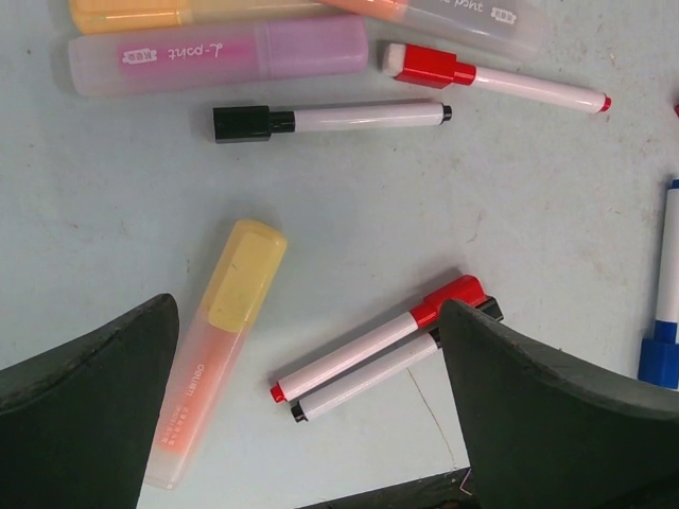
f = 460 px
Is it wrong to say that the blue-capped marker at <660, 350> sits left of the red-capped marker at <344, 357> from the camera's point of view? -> yes
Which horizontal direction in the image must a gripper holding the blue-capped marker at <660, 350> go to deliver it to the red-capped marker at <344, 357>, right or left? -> left
